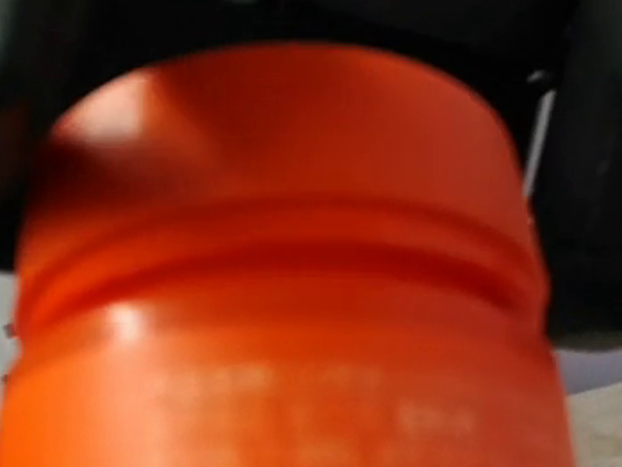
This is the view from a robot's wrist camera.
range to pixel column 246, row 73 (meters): 0.07
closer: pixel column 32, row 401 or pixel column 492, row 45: pixel column 32, row 401
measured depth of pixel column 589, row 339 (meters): 0.14
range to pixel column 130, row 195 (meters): 0.07
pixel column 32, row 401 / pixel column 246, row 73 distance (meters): 0.03
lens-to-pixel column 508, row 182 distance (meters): 0.08
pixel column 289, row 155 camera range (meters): 0.07
